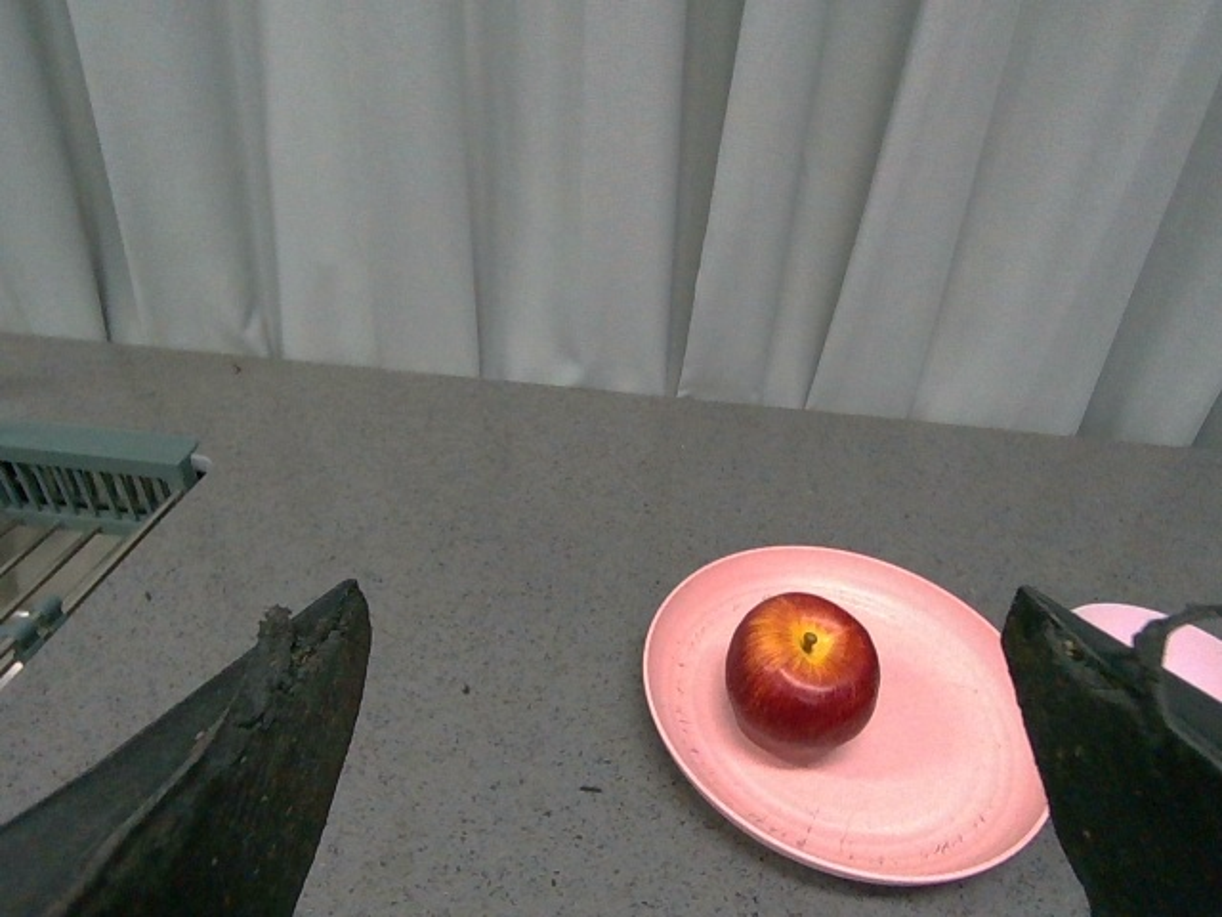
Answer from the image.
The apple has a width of 7.8 centimeters.
